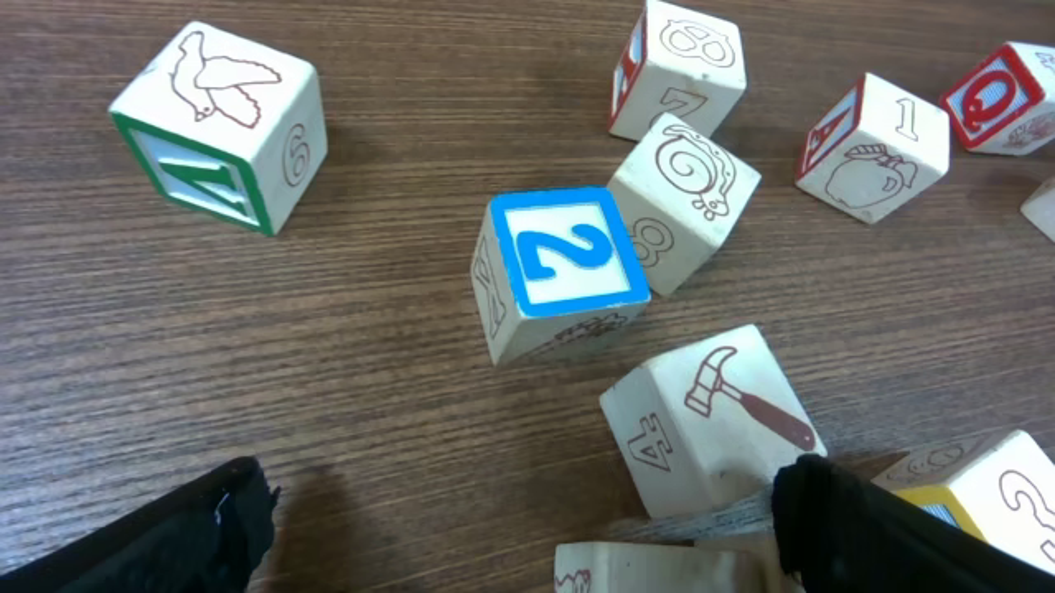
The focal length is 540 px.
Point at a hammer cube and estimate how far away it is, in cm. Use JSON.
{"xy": [709, 420], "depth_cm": 10.4}
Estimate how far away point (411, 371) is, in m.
0.128
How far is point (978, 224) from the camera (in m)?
0.202
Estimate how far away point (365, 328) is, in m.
0.130
